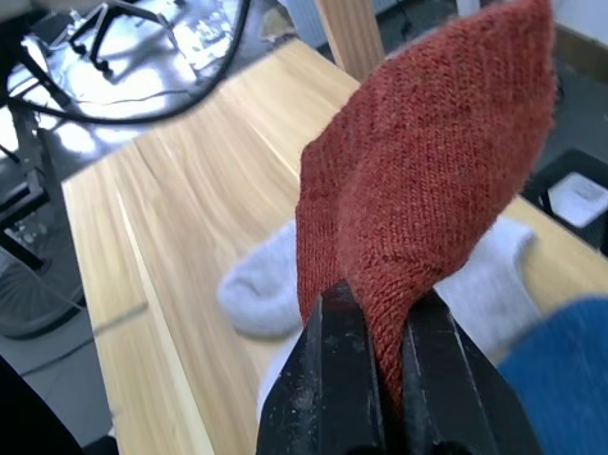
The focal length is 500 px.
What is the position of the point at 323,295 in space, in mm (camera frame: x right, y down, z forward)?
(3, 11, 77)

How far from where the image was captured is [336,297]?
0.251 feet

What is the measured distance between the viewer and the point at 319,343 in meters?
0.068

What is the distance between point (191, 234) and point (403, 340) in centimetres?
35.3

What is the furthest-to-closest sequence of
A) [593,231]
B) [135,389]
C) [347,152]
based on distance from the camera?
[593,231]
[135,389]
[347,152]

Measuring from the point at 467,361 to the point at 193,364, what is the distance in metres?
0.281

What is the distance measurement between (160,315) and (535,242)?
0.255 meters

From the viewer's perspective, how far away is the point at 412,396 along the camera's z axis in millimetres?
64

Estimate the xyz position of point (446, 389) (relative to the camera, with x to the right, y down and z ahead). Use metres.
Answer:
(0.018, 0.021, 0.062)

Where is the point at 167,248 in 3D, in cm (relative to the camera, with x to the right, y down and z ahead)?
(-11.0, 1.7, 40.7)

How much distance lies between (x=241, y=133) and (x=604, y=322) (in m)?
0.343

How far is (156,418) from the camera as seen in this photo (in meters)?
0.300

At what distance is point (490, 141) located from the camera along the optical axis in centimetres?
7.9

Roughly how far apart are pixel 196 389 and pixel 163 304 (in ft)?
0.262

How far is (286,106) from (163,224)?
158mm

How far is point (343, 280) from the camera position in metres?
0.083

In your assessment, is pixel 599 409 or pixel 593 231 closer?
pixel 599 409

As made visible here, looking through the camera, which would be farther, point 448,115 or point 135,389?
point 135,389

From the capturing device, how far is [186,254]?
1.289 ft

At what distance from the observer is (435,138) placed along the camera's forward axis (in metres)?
0.081

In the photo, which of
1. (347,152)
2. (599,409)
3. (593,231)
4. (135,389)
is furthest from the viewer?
(593,231)

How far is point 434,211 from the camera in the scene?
79mm

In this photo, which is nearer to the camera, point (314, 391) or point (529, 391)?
point (314, 391)
